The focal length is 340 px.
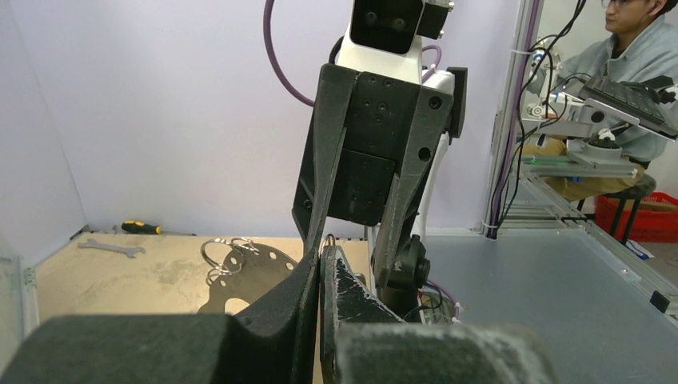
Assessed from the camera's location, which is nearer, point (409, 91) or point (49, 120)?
point (409, 91)

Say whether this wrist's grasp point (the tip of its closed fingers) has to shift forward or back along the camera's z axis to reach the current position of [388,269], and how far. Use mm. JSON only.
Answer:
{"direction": "forward", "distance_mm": 20}

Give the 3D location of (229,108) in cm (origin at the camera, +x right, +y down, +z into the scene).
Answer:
(-25.7, -19.3, 76.3)

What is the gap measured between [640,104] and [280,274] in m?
0.72

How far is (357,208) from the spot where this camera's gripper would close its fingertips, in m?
0.09

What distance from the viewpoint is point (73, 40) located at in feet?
2.36

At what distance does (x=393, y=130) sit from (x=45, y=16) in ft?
2.87

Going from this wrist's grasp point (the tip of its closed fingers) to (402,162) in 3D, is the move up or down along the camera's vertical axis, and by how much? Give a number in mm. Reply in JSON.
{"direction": "up", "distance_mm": 44}

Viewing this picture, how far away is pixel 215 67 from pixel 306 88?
19.8cm

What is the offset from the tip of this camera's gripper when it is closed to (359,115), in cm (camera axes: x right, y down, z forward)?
(1.7, -7.5, 7.0)

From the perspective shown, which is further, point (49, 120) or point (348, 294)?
point (49, 120)

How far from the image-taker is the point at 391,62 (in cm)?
22.4

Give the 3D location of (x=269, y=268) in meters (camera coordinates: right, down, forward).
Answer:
(-0.155, 0.152, 0.713)

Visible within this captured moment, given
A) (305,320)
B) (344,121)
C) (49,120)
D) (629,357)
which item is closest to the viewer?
(305,320)

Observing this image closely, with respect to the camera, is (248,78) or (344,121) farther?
(248,78)

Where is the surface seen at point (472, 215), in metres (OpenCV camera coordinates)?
(0.319, 0.051, 0.851)

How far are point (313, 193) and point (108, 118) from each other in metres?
0.79

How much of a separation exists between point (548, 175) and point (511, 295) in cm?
79.0

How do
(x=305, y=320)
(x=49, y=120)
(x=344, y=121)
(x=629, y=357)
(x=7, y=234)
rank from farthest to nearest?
(x=49, y=120), (x=7, y=234), (x=629, y=357), (x=344, y=121), (x=305, y=320)

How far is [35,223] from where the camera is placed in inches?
29.66

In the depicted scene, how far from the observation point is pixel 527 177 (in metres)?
1.20

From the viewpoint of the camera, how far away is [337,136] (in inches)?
7.82

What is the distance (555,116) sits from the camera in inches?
30.74

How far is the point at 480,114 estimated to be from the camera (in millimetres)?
750

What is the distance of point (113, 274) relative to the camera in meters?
0.70

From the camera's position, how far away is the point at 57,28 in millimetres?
712
